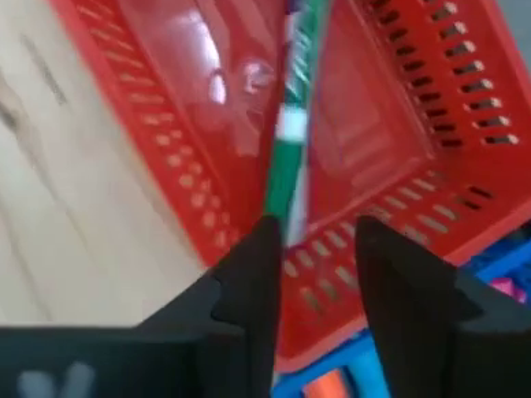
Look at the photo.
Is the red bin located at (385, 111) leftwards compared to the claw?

No

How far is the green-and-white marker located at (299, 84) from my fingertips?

2.6 inches

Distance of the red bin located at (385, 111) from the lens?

7.4 inches

